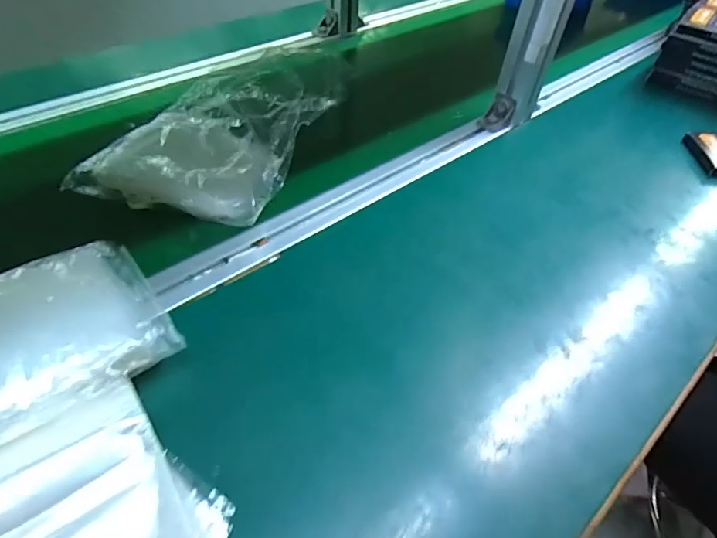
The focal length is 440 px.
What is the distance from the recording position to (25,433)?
10.22 inches

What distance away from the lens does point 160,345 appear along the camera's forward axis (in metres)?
0.297

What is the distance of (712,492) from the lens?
64.6 centimetres

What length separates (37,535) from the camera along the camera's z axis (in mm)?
234

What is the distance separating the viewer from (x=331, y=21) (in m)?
0.732

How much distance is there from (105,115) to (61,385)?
0.421 meters

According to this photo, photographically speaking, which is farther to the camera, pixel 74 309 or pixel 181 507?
pixel 74 309

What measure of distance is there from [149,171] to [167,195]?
0.087 feet

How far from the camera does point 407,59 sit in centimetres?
79.0

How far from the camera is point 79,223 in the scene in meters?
0.616

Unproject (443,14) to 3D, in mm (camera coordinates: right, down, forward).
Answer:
(148, -442, 767)

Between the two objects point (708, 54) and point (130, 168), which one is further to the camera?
point (708, 54)

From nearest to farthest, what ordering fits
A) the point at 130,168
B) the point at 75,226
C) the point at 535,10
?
the point at 130,168 → the point at 535,10 → the point at 75,226

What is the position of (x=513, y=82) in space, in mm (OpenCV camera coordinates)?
(187, -225, 534)

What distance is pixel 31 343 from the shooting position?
26.7cm

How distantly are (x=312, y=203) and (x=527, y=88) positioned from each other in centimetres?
31.2

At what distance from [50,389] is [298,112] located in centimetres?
35.0

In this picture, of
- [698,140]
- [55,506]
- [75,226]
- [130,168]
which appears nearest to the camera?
[55,506]

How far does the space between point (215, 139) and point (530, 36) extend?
1.197 ft

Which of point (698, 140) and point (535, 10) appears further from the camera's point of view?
point (698, 140)

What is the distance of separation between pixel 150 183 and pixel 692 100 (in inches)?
28.57

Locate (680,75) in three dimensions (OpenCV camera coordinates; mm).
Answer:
(461, -277, 633)

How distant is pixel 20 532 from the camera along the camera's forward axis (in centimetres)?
23.1
